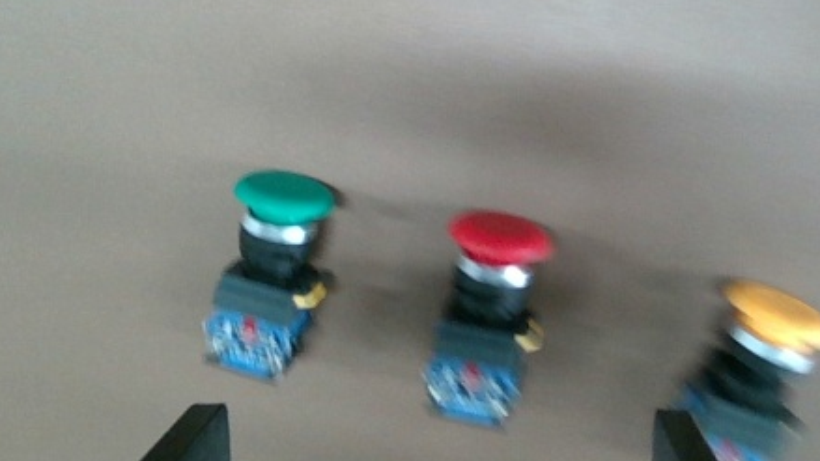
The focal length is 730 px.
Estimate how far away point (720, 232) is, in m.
0.288
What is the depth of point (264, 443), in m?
0.326
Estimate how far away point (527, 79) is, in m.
0.286
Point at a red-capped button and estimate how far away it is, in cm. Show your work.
Location: (494, 237)
Endpoints: (452, 238), (550, 238)
Size in pixels = 550 - 452 = 98 px
Actual size ≈ 3.8 cm
Distance from the camera = focal length * actual size / size in pixels = 730 * 3.8 / 98 = 28.3 cm
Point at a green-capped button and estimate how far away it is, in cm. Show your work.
Location: (281, 198)
Endpoints: (236, 197), (333, 197)
Size in pixels = 333 - 236 = 97 px
Actual size ≈ 3.7 cm
Distance from the camera = focal length * actual size / size in pixels = 730 * 3.7 / 97 = 27.8 cm
